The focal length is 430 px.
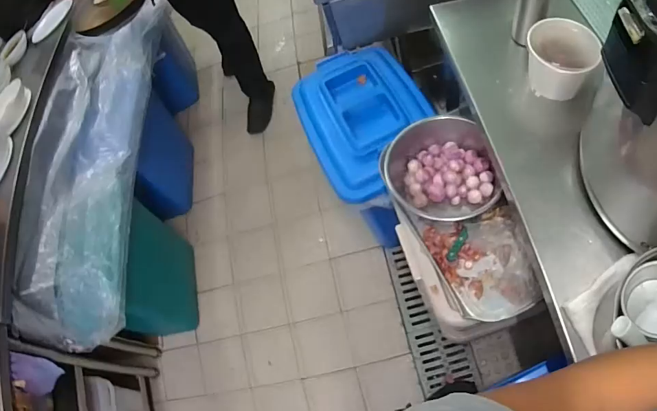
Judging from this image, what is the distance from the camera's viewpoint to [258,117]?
75.87 inches

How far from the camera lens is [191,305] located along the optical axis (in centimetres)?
168.3

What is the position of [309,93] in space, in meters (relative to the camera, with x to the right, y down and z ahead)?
(-0.064, -0.324, 1.211)

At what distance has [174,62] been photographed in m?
2.184

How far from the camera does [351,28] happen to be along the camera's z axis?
1220 millimetres

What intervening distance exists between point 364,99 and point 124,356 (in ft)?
4.334

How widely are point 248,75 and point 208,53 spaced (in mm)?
588

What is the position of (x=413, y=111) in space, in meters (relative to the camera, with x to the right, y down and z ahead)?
(0.219, -0.250, 1.089)

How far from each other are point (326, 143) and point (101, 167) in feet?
2.588

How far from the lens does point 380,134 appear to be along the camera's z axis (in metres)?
1.027

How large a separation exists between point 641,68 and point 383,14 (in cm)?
106.6

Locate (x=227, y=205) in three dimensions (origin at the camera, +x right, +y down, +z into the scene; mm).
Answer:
(-451, -2, 1853)

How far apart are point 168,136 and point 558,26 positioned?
5.405 ft

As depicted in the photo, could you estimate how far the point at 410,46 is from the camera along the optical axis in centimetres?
143.9

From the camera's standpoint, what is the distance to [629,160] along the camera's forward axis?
49.6 cm

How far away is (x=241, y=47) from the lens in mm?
1776

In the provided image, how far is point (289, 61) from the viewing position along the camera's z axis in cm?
213.3

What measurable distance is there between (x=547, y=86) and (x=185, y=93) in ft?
6.134
